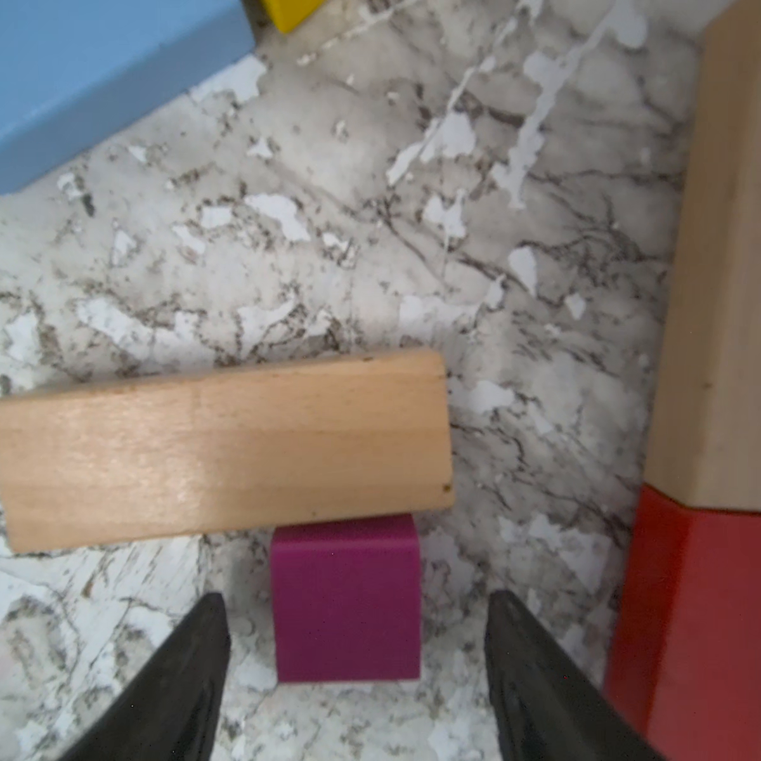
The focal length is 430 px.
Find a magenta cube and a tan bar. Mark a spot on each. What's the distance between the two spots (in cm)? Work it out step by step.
Magenta cube: pixel (346, 632), depth ≈ 8.8 cm
Tan bar: pixel (219, 448), depth ≈ 8.2 cm
Difference across the image ≈ 4.4 cm
Depth difference = 8.8 - 8.2 = 0.6 cm
Total distance = √(difference across the image² + depth difference²) = √(4.4² + 0.6²) = 4.4 cm
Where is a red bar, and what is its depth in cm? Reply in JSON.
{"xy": [709, 618], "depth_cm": 8.7}
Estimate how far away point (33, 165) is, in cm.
8.4
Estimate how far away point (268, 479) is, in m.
0.083
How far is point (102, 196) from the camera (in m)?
0.090
